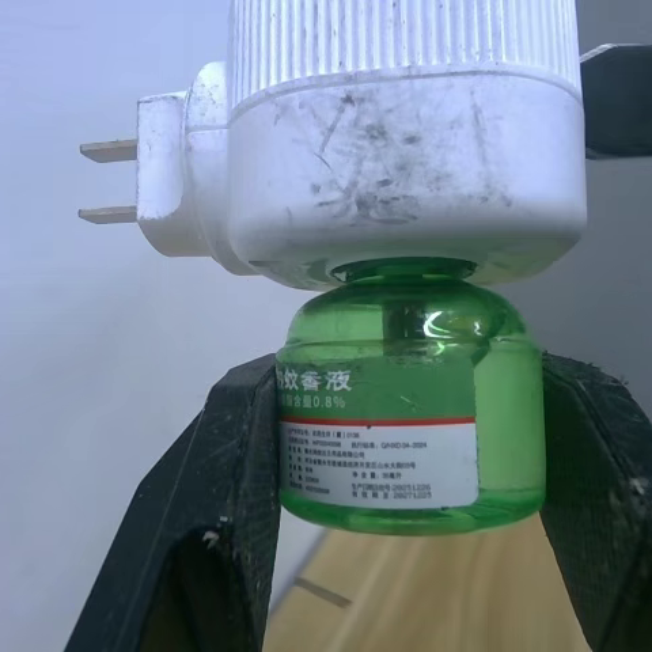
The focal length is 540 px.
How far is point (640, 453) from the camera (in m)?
0.063
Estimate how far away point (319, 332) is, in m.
0.076
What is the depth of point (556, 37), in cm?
6.7
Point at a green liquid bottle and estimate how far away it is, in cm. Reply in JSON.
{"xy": [402, 406], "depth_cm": 7.0}
